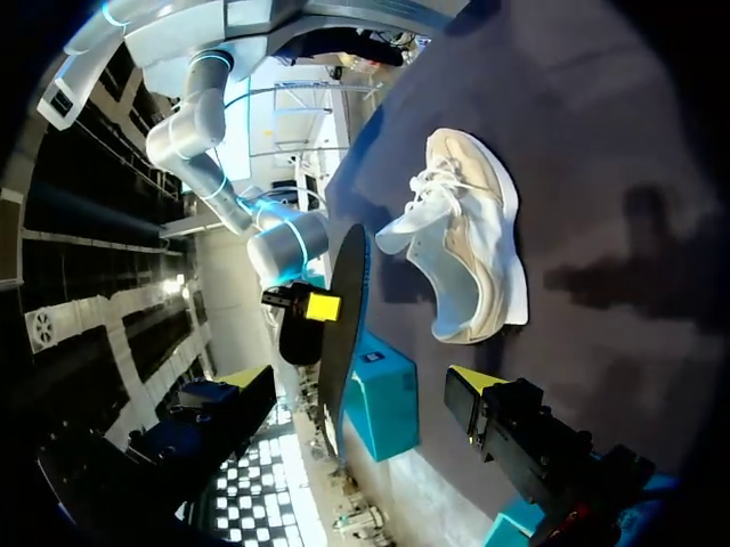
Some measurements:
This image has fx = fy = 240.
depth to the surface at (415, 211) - 0.23 m
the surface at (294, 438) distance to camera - 6.45 m
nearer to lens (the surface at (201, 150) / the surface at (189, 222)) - The surface at (201, 150)
